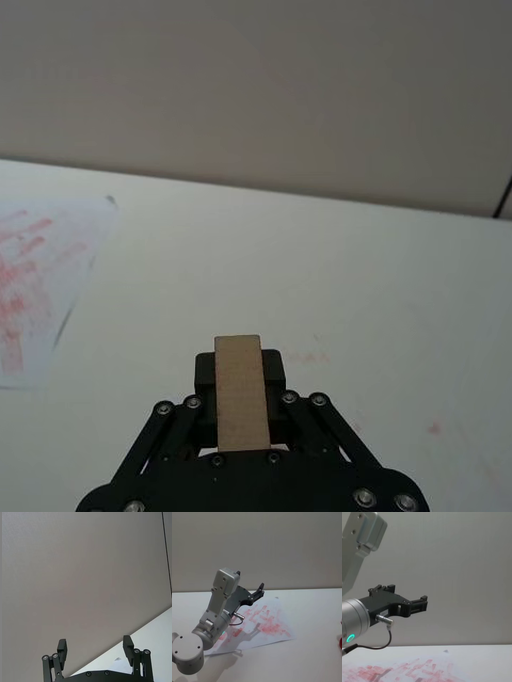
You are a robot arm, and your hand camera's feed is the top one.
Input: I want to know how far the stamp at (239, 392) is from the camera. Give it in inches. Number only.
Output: 5.8
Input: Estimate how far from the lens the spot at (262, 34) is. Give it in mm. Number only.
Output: 322
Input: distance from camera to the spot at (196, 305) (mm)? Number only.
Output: 319
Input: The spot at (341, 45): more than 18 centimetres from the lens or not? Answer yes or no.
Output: Yes
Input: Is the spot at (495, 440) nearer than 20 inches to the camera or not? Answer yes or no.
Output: Yes
